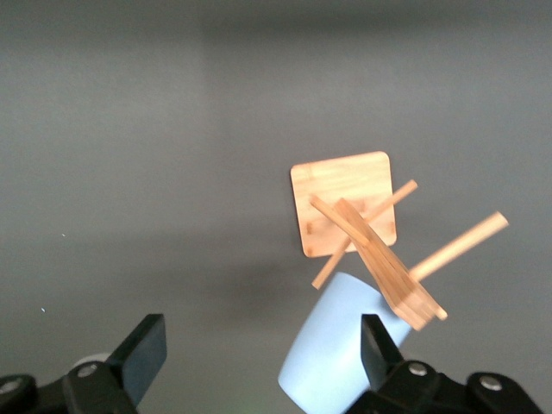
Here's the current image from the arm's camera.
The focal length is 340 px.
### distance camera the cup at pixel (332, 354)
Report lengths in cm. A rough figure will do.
26 cm

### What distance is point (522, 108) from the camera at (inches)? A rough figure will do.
21 in

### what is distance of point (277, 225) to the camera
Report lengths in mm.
583 mm

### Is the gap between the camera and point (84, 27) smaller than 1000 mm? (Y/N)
Y

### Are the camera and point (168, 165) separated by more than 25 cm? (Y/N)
Y

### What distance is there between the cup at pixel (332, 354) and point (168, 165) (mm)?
423 mm

